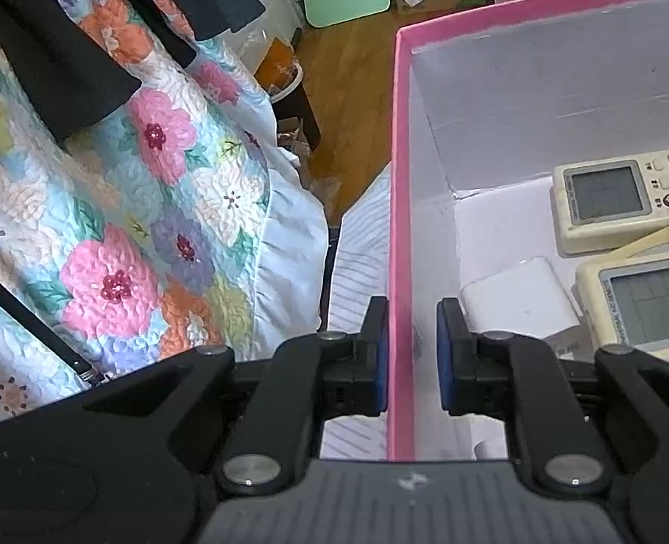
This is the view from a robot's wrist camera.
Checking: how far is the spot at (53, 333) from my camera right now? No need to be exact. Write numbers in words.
sixty-three centimetres
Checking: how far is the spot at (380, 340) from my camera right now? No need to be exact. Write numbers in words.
eleven centimetres
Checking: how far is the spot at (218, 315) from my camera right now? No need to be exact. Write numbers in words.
ninety-three centimetres
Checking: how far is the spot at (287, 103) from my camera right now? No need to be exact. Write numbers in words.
one hundred fifty-one centimetres
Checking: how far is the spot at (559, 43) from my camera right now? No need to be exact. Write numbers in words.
twenty-two centimetres
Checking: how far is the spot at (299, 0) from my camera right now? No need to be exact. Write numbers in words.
two hundred twenty-four centimetres
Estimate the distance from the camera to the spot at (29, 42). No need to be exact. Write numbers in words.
sixty-five centimetres
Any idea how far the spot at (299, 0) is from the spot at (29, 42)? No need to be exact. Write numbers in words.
one hundred eighty-five centimetres
